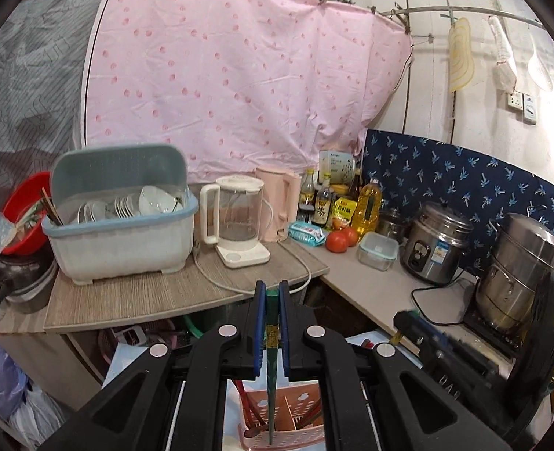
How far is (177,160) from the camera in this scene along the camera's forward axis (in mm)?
543

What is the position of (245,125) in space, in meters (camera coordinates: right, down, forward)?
(-0.110, -0.355, 0.742)

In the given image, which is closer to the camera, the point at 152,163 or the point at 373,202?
the point at 152,163

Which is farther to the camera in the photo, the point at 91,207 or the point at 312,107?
the point at 312,107

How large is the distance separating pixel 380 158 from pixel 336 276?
0.74 meters

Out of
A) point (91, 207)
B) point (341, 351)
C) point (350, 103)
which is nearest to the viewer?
point (341, 351)

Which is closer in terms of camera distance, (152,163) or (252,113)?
(152,163)

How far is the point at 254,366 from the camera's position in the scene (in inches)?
2.53

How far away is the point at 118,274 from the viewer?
1.469 feet

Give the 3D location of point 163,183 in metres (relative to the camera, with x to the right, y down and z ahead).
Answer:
(-0.331, -0.124, 0.594)

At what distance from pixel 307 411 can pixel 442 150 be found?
105.7 centimetres

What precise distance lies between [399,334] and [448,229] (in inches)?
25.14

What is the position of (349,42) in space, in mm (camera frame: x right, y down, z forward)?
(345, -850, 758)

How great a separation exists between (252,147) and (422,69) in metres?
1.03

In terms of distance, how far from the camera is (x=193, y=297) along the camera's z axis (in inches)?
18.65

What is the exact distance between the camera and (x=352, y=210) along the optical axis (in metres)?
0.93

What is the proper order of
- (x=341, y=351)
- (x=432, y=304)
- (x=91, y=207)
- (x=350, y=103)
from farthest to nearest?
(x=350, y=103) > (x=432, y=304) > (x=91, y=207) > (x=341, y=351)

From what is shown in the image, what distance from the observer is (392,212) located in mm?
969

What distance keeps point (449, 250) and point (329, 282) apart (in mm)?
437

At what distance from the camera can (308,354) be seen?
7.0cm

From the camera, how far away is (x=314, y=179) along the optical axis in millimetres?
1046

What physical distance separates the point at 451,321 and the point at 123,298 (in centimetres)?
89.9

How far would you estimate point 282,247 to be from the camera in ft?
2.46
